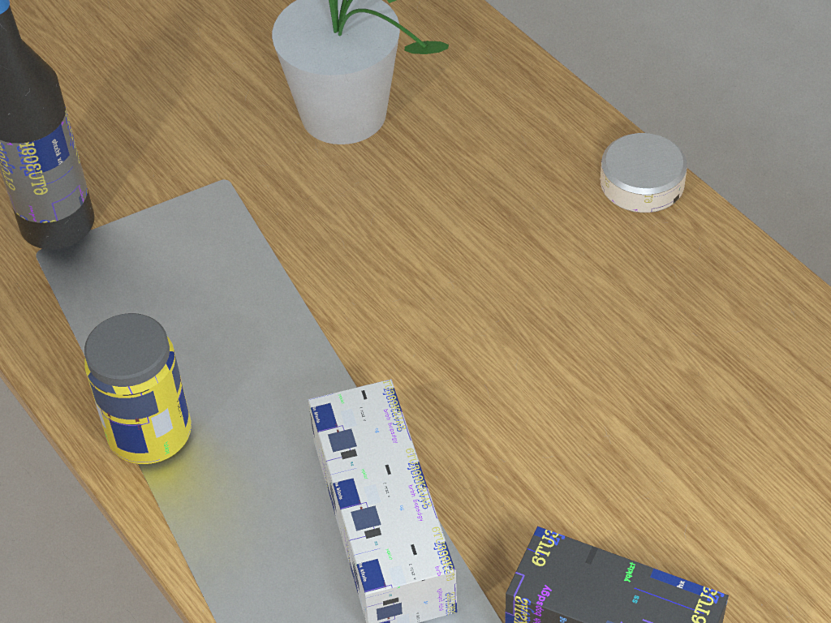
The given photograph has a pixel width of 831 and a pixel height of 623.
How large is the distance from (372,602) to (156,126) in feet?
2.152

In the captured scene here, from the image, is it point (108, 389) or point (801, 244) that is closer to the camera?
point (108, 389)

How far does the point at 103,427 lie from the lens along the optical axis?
1.498 metres

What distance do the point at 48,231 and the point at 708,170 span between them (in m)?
1.324

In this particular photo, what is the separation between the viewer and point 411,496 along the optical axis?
1.401m

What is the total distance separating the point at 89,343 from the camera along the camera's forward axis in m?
1.436

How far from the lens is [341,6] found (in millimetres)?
1686

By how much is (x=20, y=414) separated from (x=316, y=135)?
0.874 metres

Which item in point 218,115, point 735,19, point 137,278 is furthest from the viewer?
point 735,19

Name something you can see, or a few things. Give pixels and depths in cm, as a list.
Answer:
- box (383, 506): 139.6 cm

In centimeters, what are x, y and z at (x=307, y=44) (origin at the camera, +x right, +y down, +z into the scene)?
(-10.9, -26.8, 169.0)

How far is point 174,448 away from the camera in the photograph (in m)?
1.507

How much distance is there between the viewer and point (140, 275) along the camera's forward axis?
5.432 feet

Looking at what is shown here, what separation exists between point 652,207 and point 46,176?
0.592 metres

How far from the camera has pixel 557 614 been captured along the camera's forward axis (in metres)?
1.299

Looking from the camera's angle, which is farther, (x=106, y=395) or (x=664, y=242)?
(x=664, y=242)

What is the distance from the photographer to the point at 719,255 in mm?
1649

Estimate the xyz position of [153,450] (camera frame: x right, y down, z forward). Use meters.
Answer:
(-0.232, 0.123, 1.494)
